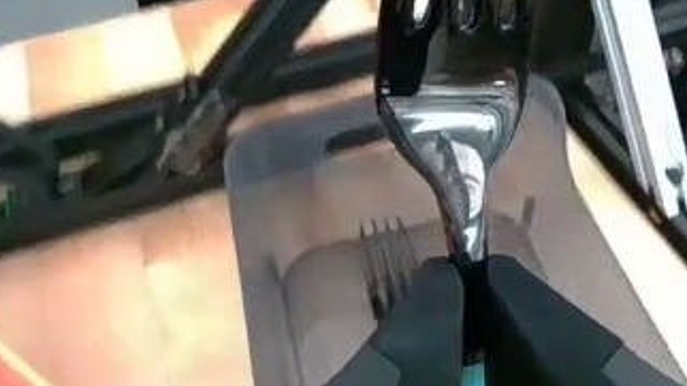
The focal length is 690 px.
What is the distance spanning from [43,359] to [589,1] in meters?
0.308

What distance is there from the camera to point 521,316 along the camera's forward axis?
0.081 meters

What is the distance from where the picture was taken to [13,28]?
195.4 cm

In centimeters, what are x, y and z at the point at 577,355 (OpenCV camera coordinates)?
(2.4, 1.7, 7.1)

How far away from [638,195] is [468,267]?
275 mm

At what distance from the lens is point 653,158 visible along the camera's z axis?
328 millimetres

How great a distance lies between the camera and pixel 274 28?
29.9cm

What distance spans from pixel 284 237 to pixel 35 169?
13.2cm

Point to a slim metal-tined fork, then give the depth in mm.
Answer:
(455, 158), 107 mm

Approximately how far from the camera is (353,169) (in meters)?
0.304

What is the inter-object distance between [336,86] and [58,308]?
0.591 feet

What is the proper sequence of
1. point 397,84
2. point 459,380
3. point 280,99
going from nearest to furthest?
point 459,380 → point 397,84 → point 280,99

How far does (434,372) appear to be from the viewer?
0.068m

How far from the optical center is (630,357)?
7.0 cm

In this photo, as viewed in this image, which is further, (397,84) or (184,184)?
(184,184)

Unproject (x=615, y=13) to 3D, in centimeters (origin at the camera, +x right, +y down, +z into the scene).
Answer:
(13.3, -8.8, 32.5)

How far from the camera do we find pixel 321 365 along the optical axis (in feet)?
0.964

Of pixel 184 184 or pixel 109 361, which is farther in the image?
pixel 184 184
